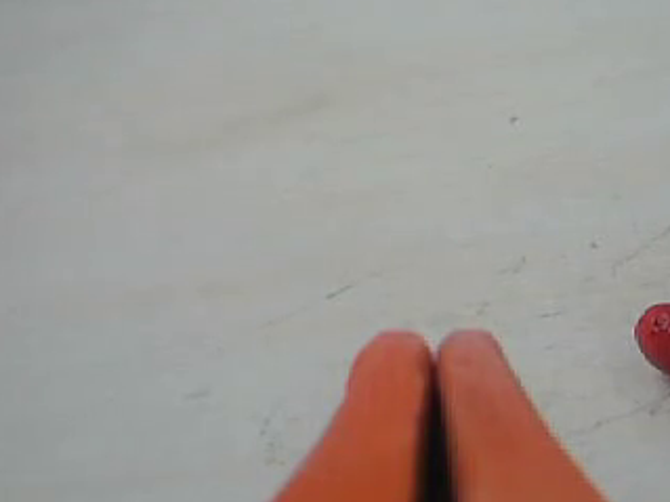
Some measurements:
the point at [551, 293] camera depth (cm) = 39.7
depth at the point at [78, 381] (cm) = 39.7
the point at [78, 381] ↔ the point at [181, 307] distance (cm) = 4.7
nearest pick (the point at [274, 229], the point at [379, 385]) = point at [379, 385]
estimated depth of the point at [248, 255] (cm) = 44.1
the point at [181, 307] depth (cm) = 42.0
